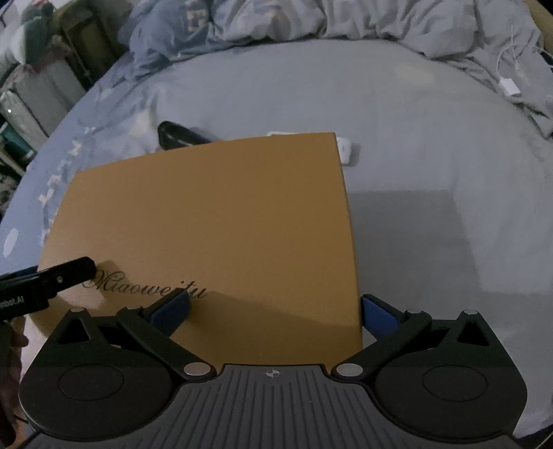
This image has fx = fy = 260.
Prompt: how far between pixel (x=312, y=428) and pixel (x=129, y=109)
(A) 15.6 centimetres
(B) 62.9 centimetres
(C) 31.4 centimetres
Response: (B)

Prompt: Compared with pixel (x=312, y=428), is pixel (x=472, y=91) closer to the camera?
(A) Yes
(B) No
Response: (B)

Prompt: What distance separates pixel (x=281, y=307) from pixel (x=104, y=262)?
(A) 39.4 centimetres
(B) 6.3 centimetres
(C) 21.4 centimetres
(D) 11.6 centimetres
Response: (D)

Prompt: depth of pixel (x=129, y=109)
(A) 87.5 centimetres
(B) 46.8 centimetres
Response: (B)

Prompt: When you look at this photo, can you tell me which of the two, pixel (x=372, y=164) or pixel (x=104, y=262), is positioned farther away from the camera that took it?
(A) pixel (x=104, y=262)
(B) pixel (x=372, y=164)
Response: (B)

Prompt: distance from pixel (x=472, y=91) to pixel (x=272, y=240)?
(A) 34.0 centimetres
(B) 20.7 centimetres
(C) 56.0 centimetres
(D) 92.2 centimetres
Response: (C)

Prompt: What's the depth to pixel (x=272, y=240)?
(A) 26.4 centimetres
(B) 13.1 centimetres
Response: (B)

